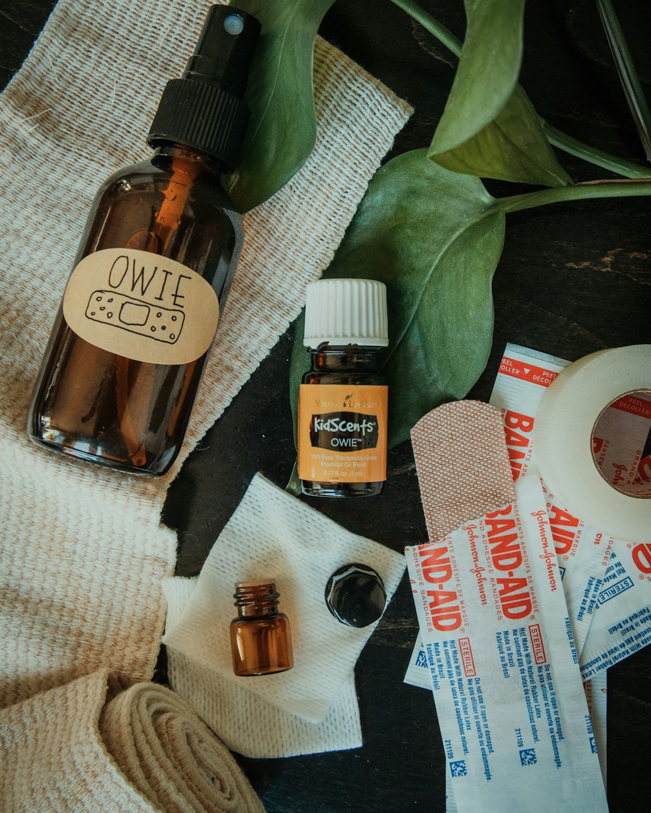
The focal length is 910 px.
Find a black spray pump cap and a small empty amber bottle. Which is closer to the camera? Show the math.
Black spray pump cap: pixel (211, 88), depth ≈ 20.9 cm
Small empty amber bottle: pixel (260, 631), depth ≈ 24.8 cm
Compare the depths: 20.9 < 24.8
Answer: black spray pump cap
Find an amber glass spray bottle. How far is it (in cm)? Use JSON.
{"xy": [152, 272], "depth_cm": 21.3}
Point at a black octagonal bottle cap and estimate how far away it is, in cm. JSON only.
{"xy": [355, 594], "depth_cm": 25.4}
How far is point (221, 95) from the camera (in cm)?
20.9
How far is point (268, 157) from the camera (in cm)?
22.1
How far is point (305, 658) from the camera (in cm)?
26.0
